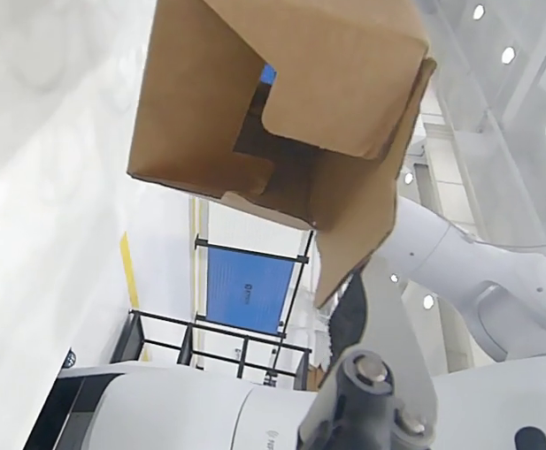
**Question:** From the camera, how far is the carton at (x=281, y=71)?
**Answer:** around 136 mm

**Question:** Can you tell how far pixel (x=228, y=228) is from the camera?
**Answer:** around 4123 mm

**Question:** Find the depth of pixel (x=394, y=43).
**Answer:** around 132 mm

